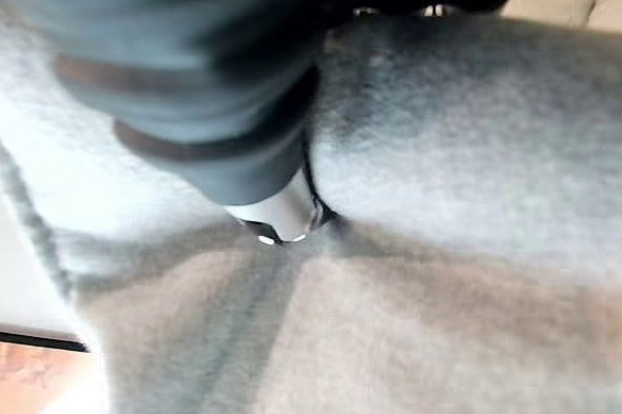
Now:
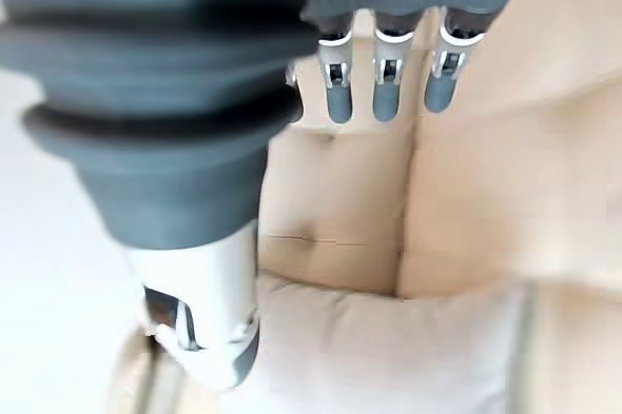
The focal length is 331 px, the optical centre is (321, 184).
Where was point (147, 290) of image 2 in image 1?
on the gripper
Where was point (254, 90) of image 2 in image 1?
on the gripper
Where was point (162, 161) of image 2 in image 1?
moved
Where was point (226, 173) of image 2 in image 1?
on the gripper
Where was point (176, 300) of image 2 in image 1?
on the gripper
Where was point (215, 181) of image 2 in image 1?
on the gripper
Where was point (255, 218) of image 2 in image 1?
on the gripper
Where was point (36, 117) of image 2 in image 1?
on the gripper
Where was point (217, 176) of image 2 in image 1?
on the gripper
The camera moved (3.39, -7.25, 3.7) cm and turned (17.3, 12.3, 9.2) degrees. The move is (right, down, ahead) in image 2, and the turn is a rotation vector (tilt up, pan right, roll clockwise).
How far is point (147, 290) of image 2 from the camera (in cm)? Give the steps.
Same point in image 1: it moves with the camera, so can't triangulate
Depth by eye ≈ 8.9 cm
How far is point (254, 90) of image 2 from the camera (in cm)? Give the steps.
Same point in image 1: it moves with the camera, so can't triangulate
Depth by eye ≈ 6.2 cm
